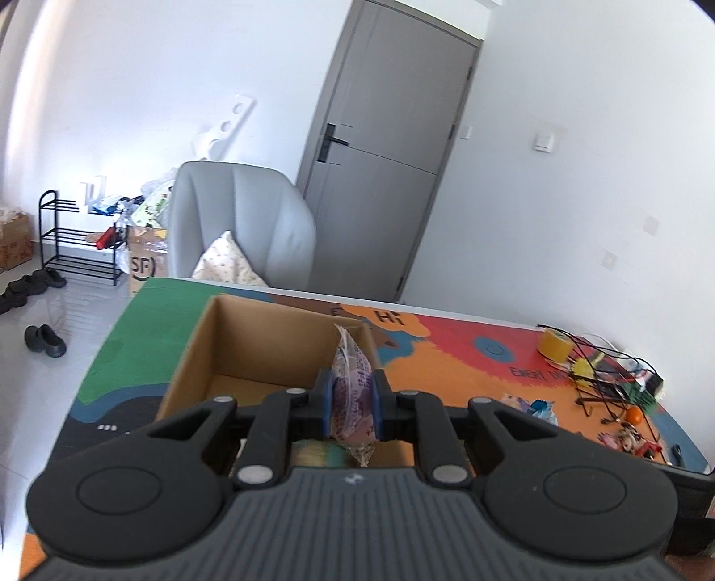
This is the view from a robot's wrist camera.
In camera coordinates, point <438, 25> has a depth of 1.52 metres.
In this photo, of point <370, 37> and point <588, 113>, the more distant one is point <370, 37>.
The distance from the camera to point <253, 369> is 0.34 metres.
